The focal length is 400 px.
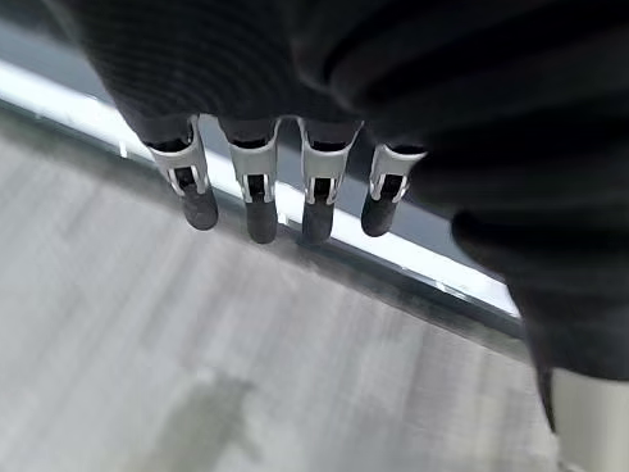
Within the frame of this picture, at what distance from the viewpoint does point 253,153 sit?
0.138 m

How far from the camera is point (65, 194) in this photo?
56.9cm

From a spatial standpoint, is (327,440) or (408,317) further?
(408,317)

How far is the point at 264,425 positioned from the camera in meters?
0.512

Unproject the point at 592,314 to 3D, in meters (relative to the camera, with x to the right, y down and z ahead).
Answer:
(0.041, 0.012, 0.062)

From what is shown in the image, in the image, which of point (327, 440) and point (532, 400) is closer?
point (327, 440)

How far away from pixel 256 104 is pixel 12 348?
0.562 metres

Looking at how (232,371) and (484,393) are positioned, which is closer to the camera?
(232,371)

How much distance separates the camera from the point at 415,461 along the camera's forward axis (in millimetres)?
541

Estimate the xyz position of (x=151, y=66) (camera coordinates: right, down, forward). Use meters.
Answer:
(-0.030, -0.031, 0.078)

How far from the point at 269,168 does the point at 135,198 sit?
51.3 cm

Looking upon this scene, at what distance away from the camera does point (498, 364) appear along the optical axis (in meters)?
0.638

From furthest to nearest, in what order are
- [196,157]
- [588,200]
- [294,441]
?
[294,441], [196,157], [588,200]

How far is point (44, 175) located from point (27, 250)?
0.117 metres

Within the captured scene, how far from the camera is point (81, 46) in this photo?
0.250 feet

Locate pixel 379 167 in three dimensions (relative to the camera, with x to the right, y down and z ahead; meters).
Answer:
(0.022, -0.023, 0.145)

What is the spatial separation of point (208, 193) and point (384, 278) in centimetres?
45.3

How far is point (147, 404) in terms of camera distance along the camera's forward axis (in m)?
0.488

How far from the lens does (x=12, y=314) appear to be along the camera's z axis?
19.23 inches

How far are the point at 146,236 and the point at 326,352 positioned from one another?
0.313 meters

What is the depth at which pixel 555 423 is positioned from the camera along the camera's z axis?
75mm

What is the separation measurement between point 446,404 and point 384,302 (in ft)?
0.579

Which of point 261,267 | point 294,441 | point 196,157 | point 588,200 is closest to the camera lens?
point 588,200
